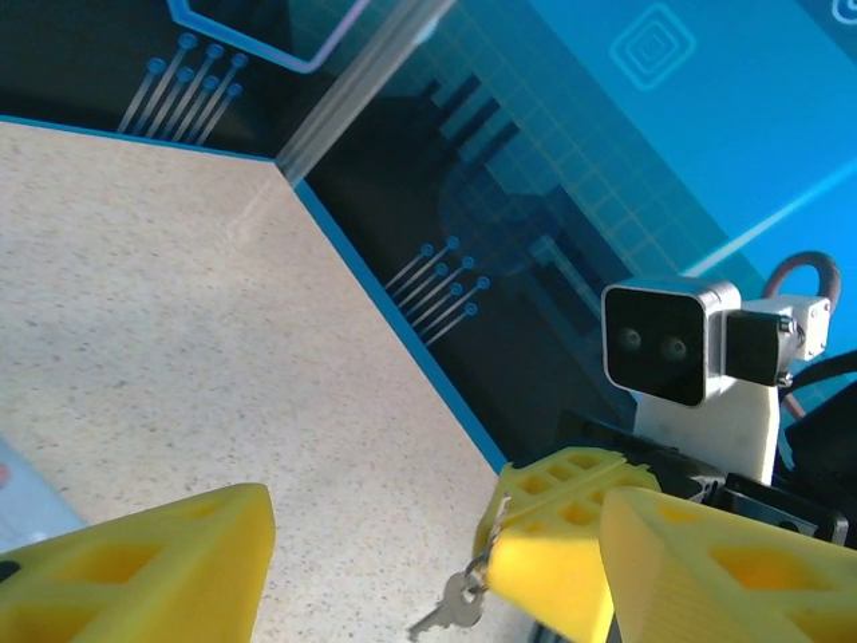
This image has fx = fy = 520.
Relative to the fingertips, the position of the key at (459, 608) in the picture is lower.
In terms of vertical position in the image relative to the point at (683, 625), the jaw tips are further up.
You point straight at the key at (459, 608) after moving 0.007 meters right and 0.070 meters down.
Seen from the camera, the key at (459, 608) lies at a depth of 0.150 meters.
